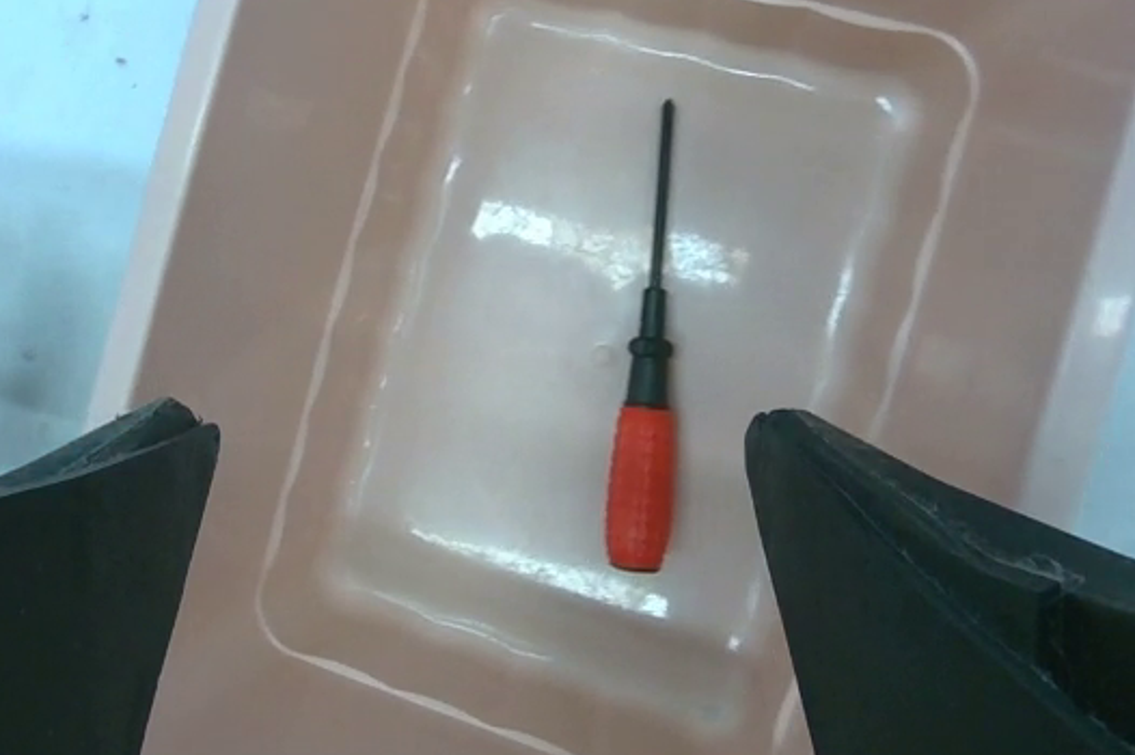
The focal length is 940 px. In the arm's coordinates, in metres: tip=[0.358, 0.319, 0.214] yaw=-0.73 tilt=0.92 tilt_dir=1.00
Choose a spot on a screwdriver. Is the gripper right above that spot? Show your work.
Screwdriver: pixel (637, 514)
Spot straight below the gripper: (588, 370)
Offset right in the image: about 0.018 m
Offset up in the image: about -0.048 m
Image right, in the arm's axes = (cos(yaw), sin(yaw)) = (cos(-0.73), sin(-0.73)) = (0.745, -0.667)
Image up, in the arm's axes = (-sin(yaw), cos(yaw)) = (0.667, 0.745)
Move = offset right * image right + offset up * image up = 0.018 * (0.745, -0.667) + (-0.048) * (0.667, 0.745) = (-0.019, -0.048) m
Goal = tip + move = (0.358, 0.319) + (-0.019, -0.048) = (0.339, 0.271) m
Distance to move = sqrt((-0.019)^2 + (-0.048)^2) = 0.052 m
Lined up (within 0.02 m)? 0.052 >= 0.02, so no
